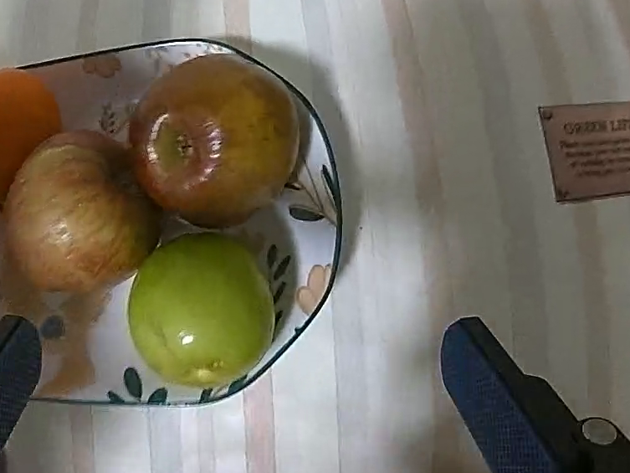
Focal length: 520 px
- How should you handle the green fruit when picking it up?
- Grip it gently around its sides so it doesn't bruise or slip.
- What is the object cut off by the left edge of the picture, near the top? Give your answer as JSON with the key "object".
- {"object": "an orange, round fruit"}
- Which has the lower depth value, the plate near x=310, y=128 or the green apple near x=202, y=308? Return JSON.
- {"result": "green apple"}
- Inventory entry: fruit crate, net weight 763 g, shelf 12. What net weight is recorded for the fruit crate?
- The fruit crate's recorded net weight is 763 g.
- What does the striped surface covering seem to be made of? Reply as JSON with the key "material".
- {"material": "fabric"}
